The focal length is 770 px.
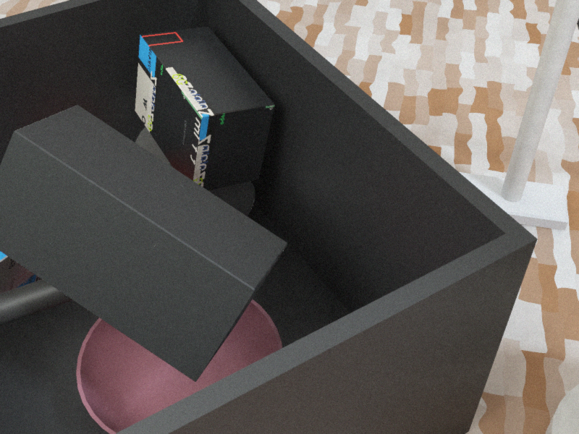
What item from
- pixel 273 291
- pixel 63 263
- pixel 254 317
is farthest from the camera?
pixel 273 291

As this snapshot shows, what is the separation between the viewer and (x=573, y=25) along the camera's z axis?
2.062 ft

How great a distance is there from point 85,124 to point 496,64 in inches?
24.37

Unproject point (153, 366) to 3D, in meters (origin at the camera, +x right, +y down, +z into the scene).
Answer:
(-0.113, 0.123, 0.632)

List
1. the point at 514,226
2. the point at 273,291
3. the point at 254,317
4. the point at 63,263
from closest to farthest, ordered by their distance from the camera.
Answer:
the point at 514,226 < the point at 63,263 < the point at 254,317 < the point at 273,291

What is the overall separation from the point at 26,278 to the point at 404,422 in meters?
0.301

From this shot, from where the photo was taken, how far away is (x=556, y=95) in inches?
36.36

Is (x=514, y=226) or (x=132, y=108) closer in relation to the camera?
(x=514, y=226)

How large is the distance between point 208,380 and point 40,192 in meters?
0.227

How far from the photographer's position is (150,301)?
19.02 inches

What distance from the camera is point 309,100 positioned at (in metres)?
0.597

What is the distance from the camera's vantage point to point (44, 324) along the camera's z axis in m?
0.665

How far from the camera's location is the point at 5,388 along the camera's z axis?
2.033 ft

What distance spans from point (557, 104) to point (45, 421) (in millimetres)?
666

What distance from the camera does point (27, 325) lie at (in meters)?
0.664

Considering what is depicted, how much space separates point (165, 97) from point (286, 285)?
20.2 centimetres

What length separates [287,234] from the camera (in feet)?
2.413

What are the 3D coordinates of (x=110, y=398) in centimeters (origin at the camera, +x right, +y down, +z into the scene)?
(-13.9, 14.2, 59.6)

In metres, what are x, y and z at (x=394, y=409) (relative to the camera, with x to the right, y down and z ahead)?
(0.067, 0.122, 0.488)

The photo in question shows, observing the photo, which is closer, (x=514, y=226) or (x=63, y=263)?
(x=514, y=226)

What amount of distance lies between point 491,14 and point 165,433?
86.7 centimetres

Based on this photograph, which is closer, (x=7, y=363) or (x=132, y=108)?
(x=7, y=363)

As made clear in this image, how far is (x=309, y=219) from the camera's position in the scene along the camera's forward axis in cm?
68.0
